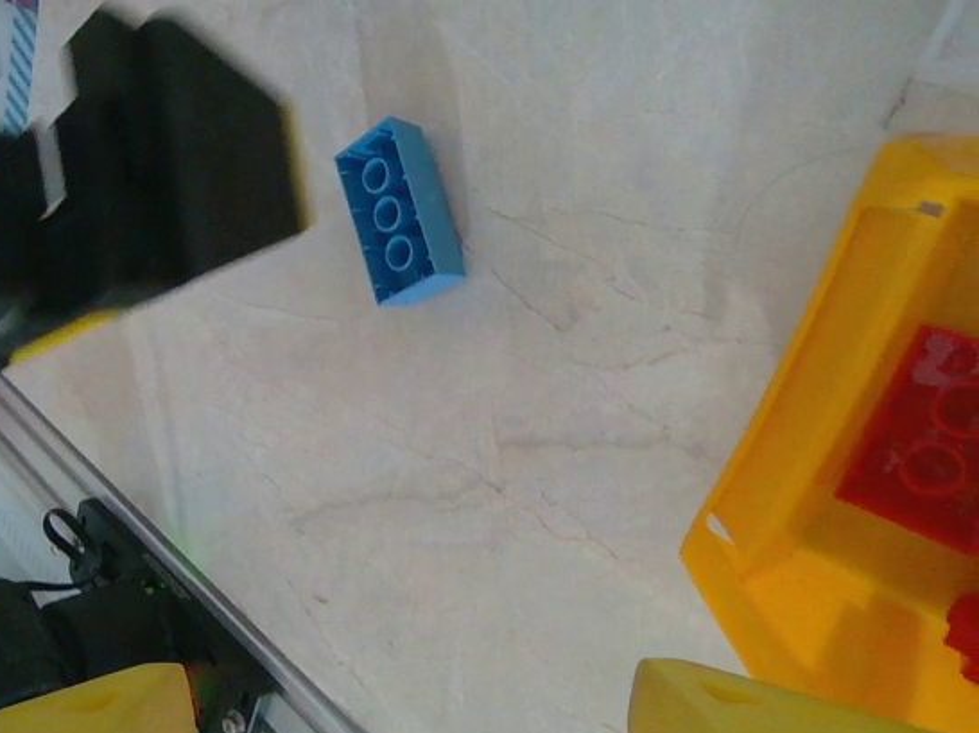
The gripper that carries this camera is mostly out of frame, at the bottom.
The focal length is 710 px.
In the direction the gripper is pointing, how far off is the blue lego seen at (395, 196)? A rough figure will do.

21 cm

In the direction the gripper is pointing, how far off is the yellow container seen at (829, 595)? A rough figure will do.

8 cm

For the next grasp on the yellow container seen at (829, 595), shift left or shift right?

right

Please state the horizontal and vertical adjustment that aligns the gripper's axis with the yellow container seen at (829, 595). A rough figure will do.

11 cm right; 5 cm down

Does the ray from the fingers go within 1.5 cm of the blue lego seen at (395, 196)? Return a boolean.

false

